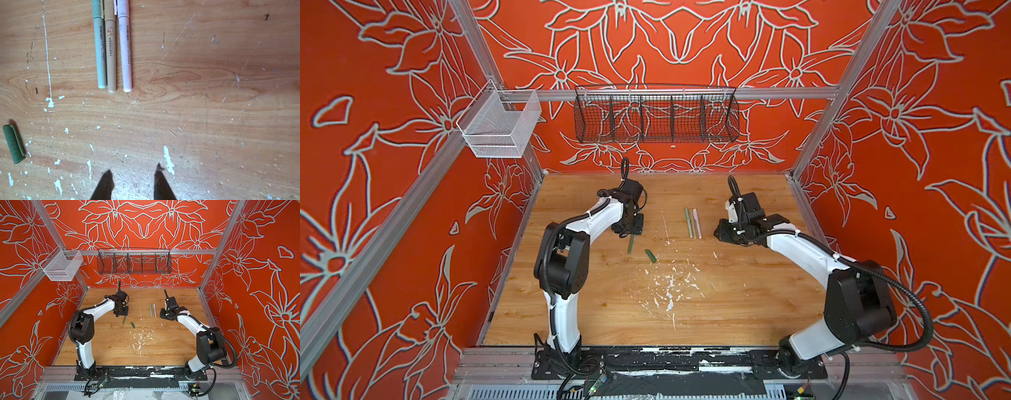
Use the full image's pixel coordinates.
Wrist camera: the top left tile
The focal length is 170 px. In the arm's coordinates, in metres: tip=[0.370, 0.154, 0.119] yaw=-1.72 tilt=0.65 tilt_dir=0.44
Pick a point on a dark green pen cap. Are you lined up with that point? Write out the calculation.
Dark green pen cap: pixel (13, 143)
Spot straight below the gripper: (167, 136)
Offset right in the picture ~ -0.227 m
Offset up in the picture ~ -0.025 m
Picture right, in the arm's axes = (cos(yaw), sin(yaw)) = (cos(-1.72), sin(-1.72)) = (-0.149, -0.989)
Picture up, in the arm's axes = (-sin(yaw), cos(yaw)) = (0.989, -0.149)
Move = offset right * picture right + offset up * picture up = -0.227 * (-0.149, -0.989) + (-0.025) * (0.989, -0.149) = (0.009, 0.228) m
Goal = tip + move = (0.370, 0.154) + (0.009, 0.228) = (0.379, 0.382) m
Length of the move = sqrt(0.009**2 + 0.228**2) = 0.228 m
Lined up (within 0.02 m)? 0.228 >= 0.02, so no
